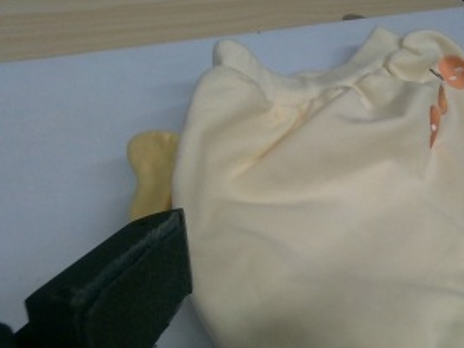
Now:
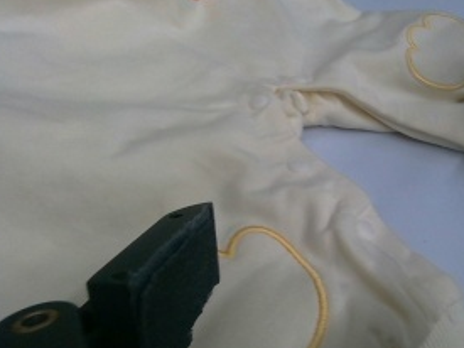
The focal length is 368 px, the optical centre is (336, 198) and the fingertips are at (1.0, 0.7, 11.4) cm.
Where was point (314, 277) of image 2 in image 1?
out of view
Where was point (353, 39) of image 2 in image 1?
out of view
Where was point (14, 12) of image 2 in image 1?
[326, 180]
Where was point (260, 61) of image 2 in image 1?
out of view
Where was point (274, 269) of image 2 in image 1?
out of view
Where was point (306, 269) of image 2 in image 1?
out of view
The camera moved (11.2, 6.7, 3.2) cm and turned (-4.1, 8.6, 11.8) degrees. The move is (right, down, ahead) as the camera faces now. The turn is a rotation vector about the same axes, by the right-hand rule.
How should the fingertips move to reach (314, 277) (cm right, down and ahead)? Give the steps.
Same point in image 1: out of view, so can't triangulate
Depth by eye ≈ 12.6 cm
Right of the camera = (x - centre x) * depth / focal length = (314 - 336) * 12.6 / 368 = -0.8 cm
Down from the camera = (y - centre y) * depth / focal length = (277 - 198) * 12.6 / 368 = 2.7 cm
From the fingertips = (right, down, depth) - fingertips = (-0.8, 2.7, 12.6) - (1.0, 0.7, 11.4) = (-1.8, 2.0, 1.2) cm
Between the fingers? no
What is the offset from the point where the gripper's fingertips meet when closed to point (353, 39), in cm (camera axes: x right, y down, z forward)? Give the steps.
Same point in image 1: out of view, so can't triangulate
Depth by eye ≈ 25.9 cm
Right of the camera = (x - centre x) * depth / focal length = (353 - 336) * 25.9 / 368 = 1.2 cm
Down from the camera = (y - centre y) * depth / focal length = (39 - 198) * 25.9 / 368 = -11.2 cm
From the fingertips = (right, down, depth) - fingertips = (1.2, -11.2, 25.9) - (1.0, 0.7, 11.4) = (0.2, -11.9, 14.5) cm
Between the fingers? no
